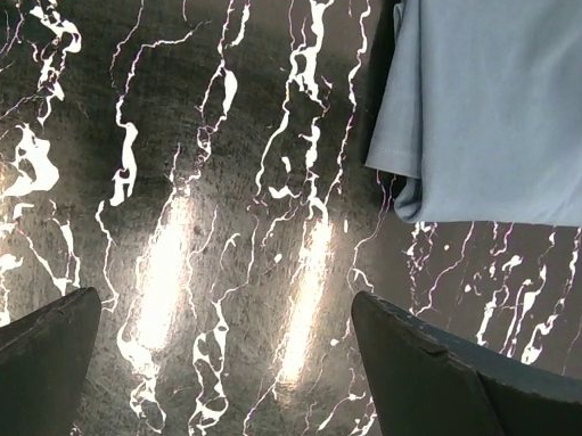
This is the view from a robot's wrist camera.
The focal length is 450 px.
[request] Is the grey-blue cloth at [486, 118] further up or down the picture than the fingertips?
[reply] Up.
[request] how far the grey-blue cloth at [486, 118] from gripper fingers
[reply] Roughly 275 millimetres.
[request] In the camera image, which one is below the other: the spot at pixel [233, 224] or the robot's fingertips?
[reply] The robot's fingertips.
